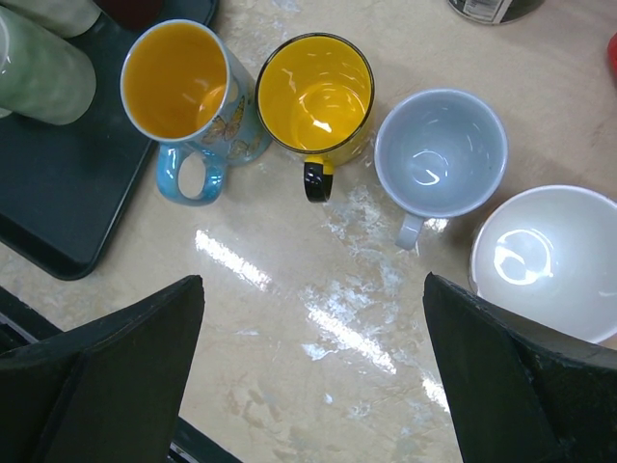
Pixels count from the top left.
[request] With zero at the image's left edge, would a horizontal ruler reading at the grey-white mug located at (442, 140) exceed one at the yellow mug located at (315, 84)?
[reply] yes
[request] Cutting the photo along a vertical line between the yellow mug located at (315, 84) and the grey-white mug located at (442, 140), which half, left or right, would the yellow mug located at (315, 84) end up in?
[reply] left
